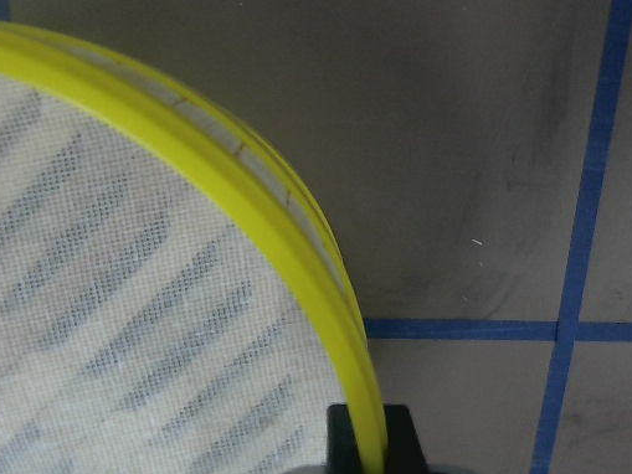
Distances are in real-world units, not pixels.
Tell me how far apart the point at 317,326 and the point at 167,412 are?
67 mm

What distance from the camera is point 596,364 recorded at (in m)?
0.269

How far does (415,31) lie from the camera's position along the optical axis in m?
0.221

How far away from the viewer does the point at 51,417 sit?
0.532ft

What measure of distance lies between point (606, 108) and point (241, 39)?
15.1 cm

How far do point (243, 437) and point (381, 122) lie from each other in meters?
0.132

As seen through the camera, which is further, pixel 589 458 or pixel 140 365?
pixel 589 458

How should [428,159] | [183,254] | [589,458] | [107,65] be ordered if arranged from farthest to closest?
1. [589,458]
2. [428,159]
3. [183,254]
4. [107,65]

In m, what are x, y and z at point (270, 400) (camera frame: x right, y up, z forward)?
(-0.012, -0.044, 0.157)

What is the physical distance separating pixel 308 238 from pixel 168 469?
0.091m

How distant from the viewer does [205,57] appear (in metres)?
0.221

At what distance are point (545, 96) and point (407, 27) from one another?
63mm

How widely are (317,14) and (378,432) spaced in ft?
0.513

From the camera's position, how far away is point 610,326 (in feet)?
0.863

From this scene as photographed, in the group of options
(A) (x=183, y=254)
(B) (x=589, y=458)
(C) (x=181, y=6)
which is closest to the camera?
(A) (x=183, y=254)

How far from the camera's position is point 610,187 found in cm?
24.3

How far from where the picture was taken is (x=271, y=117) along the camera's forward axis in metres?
0.229

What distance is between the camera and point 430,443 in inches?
10.96

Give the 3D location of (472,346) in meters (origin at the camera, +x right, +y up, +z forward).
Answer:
(0.072, -0.051, 0.263)

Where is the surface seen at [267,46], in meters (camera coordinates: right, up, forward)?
(-0.019, 0.074, 0.220)

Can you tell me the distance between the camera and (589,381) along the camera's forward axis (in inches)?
10.69

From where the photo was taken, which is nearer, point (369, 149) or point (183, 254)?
point (183, 254)

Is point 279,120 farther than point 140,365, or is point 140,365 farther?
point 279,120
